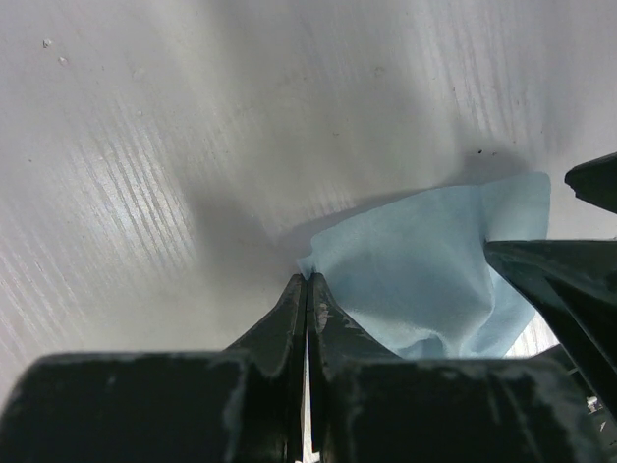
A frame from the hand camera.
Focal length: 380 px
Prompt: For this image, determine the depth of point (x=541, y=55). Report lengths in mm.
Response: Roughly 147 millimetres

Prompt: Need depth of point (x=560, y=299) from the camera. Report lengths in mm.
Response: Roughly 115 millimetres

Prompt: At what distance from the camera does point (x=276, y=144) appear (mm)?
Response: Roughly 135 millimetres

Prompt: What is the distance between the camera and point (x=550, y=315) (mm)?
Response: Roughly 129 millimetres

